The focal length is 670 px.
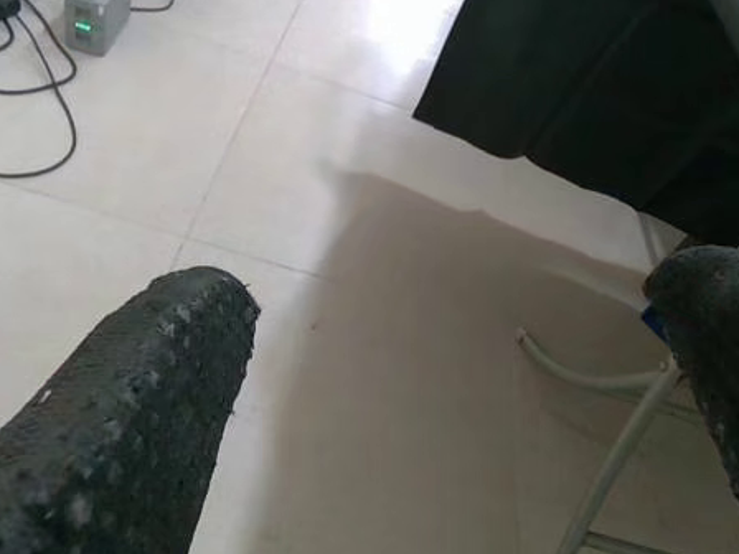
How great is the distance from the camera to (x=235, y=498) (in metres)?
0.79

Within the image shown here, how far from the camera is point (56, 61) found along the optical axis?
3.765 feet

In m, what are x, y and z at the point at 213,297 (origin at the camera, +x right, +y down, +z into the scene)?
(-0.020, 0.003, 0.089)

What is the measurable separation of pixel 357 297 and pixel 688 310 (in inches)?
36.53

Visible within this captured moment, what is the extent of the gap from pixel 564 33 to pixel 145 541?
87.4 cm

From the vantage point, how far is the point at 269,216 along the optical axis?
3.490 ft

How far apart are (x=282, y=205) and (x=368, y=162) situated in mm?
216

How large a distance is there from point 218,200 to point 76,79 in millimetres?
344

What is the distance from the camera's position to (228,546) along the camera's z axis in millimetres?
757

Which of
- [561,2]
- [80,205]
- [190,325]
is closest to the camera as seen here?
[190,325]

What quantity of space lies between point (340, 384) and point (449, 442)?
0.546 feet

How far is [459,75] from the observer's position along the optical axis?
3.139 ft

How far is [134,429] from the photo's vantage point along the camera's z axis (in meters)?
0.07

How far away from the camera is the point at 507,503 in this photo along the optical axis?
88.4cm

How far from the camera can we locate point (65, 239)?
93.1cm

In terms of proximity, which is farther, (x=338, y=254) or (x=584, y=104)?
(x=338, y=254)

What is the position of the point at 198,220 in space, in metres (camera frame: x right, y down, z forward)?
(-0.257, -0.086, 1.018)

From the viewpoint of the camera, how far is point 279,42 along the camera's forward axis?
1382 mm

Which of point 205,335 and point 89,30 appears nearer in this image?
point 205,335

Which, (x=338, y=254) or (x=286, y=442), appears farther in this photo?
(x=338, y=254)

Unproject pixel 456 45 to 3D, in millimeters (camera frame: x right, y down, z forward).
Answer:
(124, -334, 937)

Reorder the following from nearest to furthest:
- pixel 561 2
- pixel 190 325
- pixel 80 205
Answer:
pixel 190 325 → pixel 561 2 → pixel 80 205

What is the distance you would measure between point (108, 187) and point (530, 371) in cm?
69.7
